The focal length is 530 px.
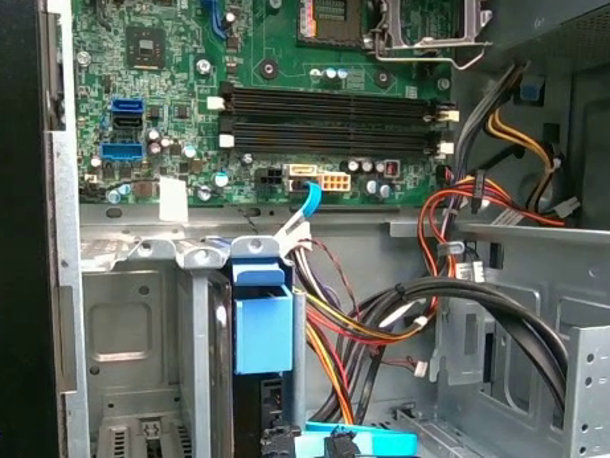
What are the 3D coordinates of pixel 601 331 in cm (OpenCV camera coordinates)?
(12.4, 4.4, 22.5)

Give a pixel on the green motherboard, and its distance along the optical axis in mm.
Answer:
(269,61), 325 mm

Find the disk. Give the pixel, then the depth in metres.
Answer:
[262, 326], 0.183 metres

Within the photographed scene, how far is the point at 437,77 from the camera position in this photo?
36.2cm

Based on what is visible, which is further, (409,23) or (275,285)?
(409,23)

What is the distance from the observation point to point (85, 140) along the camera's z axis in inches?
11.50

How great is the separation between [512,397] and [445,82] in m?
0.208

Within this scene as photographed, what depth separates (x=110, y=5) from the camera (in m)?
0.295

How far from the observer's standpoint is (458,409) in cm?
35.5

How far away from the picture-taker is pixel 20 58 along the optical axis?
0.139 metres

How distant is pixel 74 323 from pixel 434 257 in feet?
0.865

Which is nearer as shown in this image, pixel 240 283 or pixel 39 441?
pixel 39 441

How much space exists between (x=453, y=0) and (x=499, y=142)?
103mm

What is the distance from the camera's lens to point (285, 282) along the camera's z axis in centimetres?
19.2

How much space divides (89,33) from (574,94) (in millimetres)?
339

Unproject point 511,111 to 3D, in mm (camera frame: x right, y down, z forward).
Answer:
(149, -84, 397)

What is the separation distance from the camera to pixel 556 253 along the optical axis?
11.05 inches

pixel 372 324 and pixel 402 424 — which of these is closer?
pixel 372 324

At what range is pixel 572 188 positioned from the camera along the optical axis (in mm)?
405
